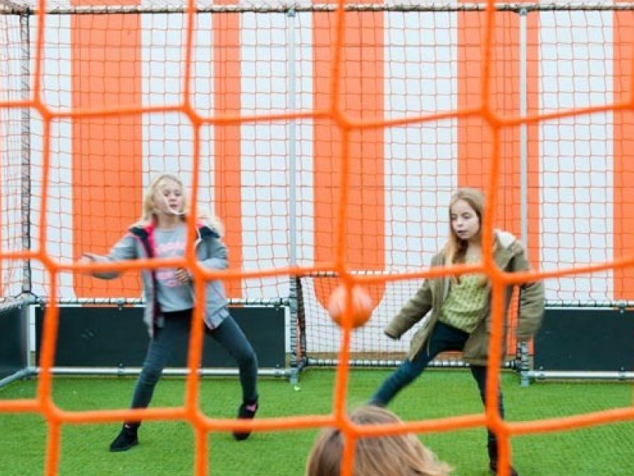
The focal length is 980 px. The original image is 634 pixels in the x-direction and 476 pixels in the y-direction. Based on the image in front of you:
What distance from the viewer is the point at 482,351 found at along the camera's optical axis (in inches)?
139

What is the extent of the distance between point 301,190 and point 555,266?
164cm

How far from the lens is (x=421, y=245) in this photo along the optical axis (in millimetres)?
6058

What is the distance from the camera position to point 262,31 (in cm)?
631

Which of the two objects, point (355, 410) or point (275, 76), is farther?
point (275, 76)

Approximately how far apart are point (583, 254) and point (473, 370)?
8.60ft

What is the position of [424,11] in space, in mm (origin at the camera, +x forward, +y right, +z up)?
(5021, 545, 1149)

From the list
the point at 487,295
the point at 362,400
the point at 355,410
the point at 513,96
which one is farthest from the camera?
the point at 513,96

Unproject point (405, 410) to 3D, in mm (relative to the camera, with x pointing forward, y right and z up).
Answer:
(4716, 427, -834)

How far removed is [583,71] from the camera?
611 cm

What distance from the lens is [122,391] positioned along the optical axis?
5260 millimetres

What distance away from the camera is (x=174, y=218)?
393 cm

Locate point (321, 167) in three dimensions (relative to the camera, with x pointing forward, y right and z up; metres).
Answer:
(6.13, 0.03, 0.44)

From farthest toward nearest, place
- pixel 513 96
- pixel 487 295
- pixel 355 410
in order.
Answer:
pixel 513 96, pixel 487 295, pixel 355 410

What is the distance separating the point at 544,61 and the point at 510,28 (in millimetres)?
447

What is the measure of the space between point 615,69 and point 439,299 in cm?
293

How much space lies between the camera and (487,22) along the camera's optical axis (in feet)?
5.28

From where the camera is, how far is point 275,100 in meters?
6.05

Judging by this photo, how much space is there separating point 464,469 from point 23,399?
103 inches

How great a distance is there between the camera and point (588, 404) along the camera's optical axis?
4878 mm

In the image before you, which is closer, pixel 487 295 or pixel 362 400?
pixel 487 295

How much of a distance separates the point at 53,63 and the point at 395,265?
101 inches

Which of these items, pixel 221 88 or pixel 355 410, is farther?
pixel 221 88
